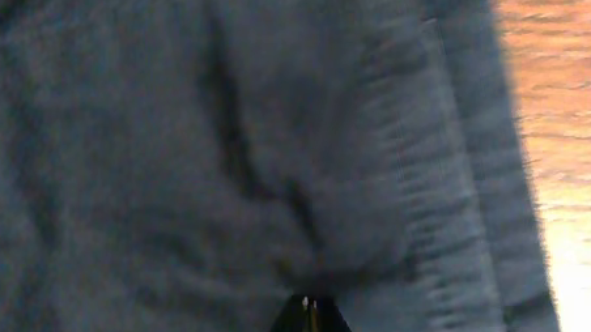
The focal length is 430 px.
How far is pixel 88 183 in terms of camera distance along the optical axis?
0.103m

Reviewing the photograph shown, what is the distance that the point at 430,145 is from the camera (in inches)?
3.58

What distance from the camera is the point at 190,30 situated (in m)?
0.095

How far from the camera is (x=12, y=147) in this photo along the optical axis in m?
0.104

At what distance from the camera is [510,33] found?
8.5 cm

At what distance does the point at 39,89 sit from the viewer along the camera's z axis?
101mm

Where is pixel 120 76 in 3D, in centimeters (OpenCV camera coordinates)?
(-4.0, -2.1, 9.8)

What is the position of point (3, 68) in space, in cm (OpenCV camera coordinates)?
(-6.9, -2.3, 10.2)

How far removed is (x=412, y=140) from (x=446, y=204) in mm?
16

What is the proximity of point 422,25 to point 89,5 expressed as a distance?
0.245 feet

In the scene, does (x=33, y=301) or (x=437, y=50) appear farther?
(x=33, y=301)

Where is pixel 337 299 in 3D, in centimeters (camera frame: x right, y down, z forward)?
(1.0, 3.1, 9.8)

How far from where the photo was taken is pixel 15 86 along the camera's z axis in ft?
0.335

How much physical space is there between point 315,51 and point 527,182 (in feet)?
0.175

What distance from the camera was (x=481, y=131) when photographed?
0.089 metres

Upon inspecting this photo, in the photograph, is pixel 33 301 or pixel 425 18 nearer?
pixel 425 18

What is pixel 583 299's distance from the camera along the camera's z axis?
3.57 inches

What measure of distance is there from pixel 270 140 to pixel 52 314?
0.072m

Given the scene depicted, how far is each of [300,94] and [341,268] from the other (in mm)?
41
